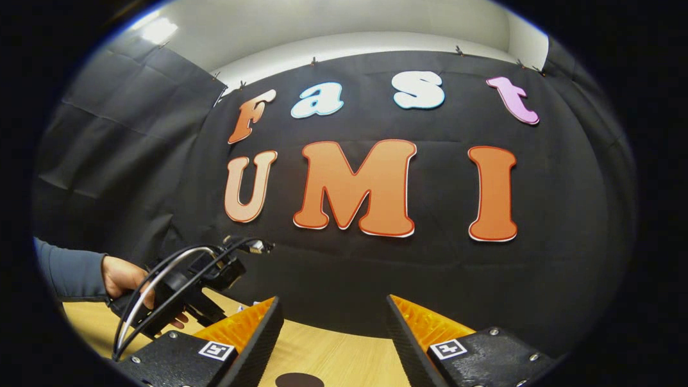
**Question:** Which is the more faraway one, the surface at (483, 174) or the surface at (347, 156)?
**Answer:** the surface at (347, 156)

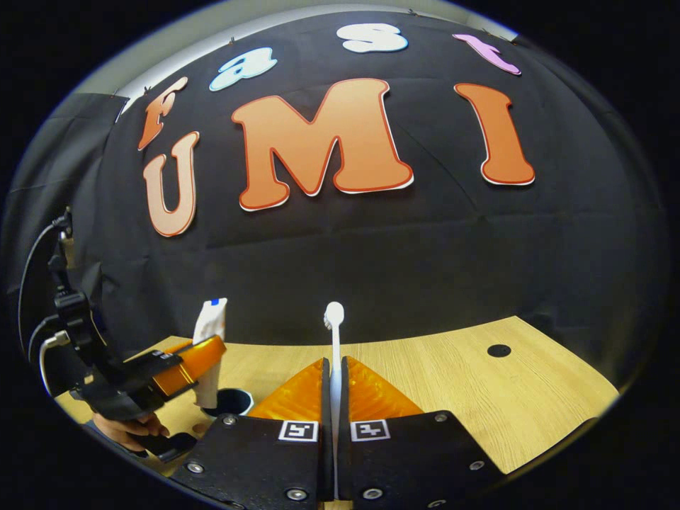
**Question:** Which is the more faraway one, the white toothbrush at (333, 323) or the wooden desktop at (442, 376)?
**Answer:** the wooden desktop

